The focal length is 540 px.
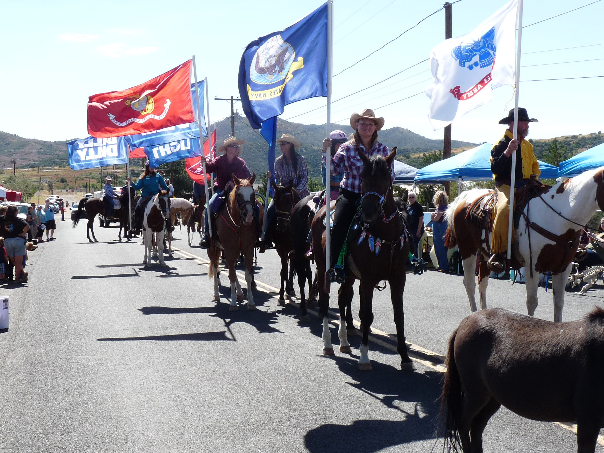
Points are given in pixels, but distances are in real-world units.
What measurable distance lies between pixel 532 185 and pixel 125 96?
9.37 meters

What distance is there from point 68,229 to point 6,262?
26.9 m

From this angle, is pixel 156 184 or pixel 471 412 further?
pixel 156 184

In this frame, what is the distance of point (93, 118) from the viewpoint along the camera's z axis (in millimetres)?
12734

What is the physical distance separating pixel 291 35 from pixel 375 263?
368 cm

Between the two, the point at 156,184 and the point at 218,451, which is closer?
the point at 218,451

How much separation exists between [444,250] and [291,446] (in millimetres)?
11522

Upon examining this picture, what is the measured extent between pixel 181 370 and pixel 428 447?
3095 mm

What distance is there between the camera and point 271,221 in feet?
33.4

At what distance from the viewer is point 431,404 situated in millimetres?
5020

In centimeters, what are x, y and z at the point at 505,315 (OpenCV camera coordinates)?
(132, 58, 350)

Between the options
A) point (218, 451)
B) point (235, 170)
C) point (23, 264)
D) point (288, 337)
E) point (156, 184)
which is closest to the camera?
point (218, 451)

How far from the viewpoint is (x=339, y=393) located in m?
5.35

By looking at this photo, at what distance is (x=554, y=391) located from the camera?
2.99 meters

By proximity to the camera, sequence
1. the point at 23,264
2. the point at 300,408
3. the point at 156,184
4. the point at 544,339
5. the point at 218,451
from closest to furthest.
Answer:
the point at 544,339 < the point at 218,451 < the point at 300,408 < the point at 23,264 < the point at 156,184

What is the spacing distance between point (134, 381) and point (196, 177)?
1298 cm

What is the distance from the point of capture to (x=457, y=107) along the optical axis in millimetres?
7535

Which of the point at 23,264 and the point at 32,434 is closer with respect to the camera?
the point at 32,434

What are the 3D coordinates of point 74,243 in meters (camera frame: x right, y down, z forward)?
(-10.54, 0.79, 25.05)

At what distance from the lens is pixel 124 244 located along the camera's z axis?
24141 mm

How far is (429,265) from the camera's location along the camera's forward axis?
16.3 m

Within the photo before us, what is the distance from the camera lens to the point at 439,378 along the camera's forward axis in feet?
18.9

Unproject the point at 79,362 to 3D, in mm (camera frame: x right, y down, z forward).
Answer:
(-2668, 1624, 6477)
